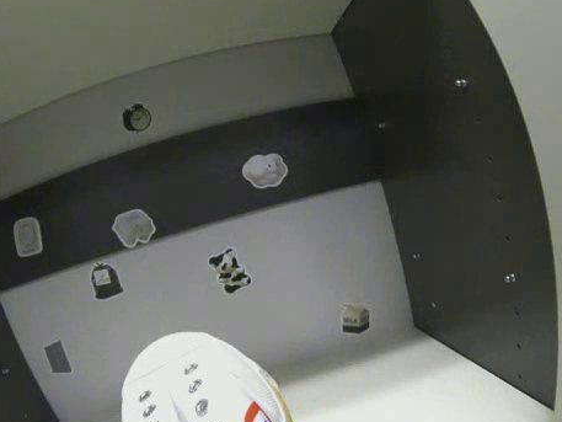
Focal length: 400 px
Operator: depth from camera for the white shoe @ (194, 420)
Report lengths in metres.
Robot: 0.131 metres
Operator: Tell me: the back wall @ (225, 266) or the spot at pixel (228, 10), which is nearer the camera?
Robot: the spot at pixel (228, 10)
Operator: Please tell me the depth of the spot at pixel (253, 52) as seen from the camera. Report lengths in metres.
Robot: 0.443 metres
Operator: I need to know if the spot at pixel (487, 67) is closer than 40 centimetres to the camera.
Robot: yep
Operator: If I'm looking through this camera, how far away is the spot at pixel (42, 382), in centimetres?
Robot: 38.1 centimetres
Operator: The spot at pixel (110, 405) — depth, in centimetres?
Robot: 39.3 centimetres
